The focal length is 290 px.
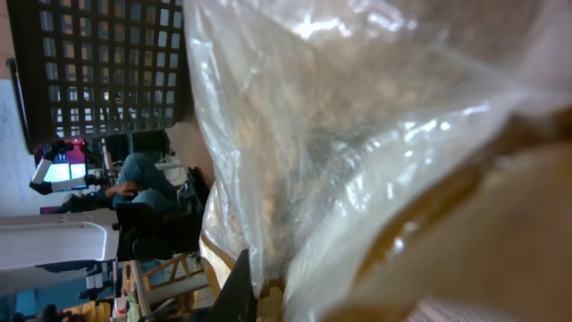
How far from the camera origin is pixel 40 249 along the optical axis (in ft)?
1.20

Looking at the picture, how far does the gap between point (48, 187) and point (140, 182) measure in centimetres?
64.4

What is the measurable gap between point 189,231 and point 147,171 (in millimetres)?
1812

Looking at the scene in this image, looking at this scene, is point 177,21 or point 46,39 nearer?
point 46,39

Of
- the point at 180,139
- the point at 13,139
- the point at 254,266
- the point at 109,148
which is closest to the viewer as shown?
the point at 254,266

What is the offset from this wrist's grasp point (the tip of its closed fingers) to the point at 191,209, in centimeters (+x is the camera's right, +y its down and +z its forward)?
(-16.7, 5.6, 43.5)

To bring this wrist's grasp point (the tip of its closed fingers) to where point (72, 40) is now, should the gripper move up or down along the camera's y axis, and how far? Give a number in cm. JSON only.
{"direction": "up", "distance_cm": 21.7}

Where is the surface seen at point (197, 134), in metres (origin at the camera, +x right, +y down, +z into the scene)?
(-0.178, -0.053, 0.604)

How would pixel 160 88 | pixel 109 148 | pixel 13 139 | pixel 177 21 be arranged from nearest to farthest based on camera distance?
pixel 177 21, pixel 160 88, pixel 109 148, pixel 13 139

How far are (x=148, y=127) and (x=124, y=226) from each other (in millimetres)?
231

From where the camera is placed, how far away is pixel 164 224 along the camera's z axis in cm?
47.2

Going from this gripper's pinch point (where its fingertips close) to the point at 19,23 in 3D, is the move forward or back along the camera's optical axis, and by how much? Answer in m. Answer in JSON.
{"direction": "forward", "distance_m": 0.297}

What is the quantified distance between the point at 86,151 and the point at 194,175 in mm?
2332

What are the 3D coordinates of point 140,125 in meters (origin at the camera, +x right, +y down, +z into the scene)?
(-0.283, -0.068, 0.573)

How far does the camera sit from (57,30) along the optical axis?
0.42 metres

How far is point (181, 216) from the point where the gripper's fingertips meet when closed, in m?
0.45

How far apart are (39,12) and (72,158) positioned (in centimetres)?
224.6

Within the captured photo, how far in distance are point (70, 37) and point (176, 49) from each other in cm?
16.0

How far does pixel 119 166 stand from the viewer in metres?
2.45

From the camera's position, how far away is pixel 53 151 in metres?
2.03

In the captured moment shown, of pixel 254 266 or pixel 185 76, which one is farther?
pixel 185 76

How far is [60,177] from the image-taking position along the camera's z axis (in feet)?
7.14

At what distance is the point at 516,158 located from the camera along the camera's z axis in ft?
0.46

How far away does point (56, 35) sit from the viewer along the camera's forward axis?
16.71 inches

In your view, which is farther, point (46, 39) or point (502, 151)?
point (46, 39)

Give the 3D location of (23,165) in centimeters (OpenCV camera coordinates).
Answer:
(-315.6, 6.2, 348.7)

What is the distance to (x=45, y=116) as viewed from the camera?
468mm
